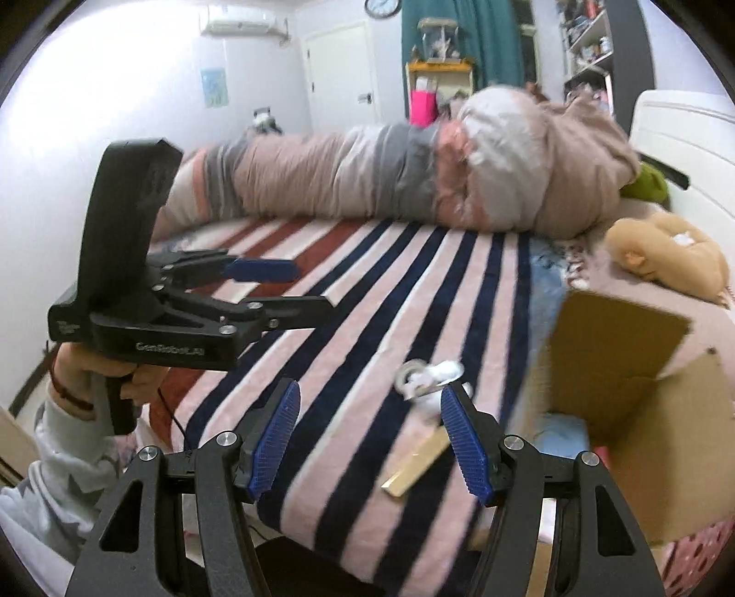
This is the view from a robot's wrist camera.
Prompt: camera to the striped bedspread located at (368, 299) distance pls
Roughly is fine.
Response: ~18 in.

Prompt: How far back from the lens is point (237, 403)? Roughly is fine.
Response: ~12 in.

Prompt: The rolled duvet located at (414, 170) — depth? Roughly is fine.
Response: ~22 in.

Prompt: Give me the depth of the flat gold bar located at (418, 464). Roughly is fine.
Response: ~9 in.

Prompt: Tell me if point (414, 299) is farther away than point (443, 336).
Response: Yes.

Prompt: Estimate depth: point (476, 471). Roughly is fine.
Response: ~3 in.

Prompt: Depth-wise, how much farther is point (253, 83) than point (208, 109)? Roughly is fine.
Response: ~10 in.

